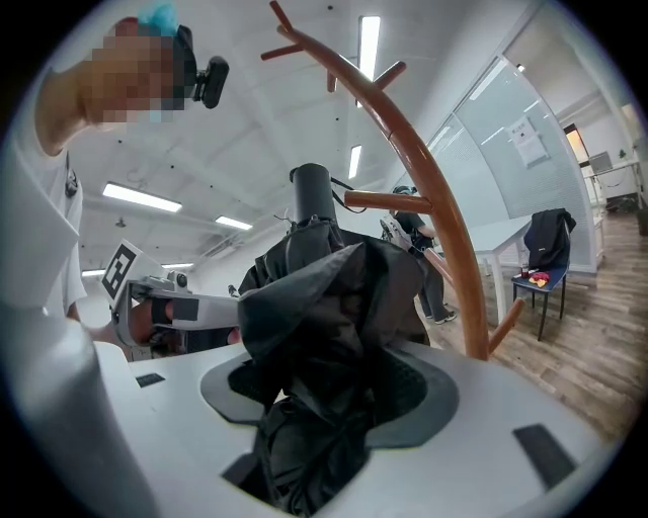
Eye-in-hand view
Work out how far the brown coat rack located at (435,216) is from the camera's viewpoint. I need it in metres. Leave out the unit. 0.136
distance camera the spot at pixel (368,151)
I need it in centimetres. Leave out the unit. 389.4
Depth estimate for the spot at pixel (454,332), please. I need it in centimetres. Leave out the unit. 123.4
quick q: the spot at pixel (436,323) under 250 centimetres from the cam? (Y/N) Y
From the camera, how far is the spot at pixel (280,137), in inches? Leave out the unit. 107.8
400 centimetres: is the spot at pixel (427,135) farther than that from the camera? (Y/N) N
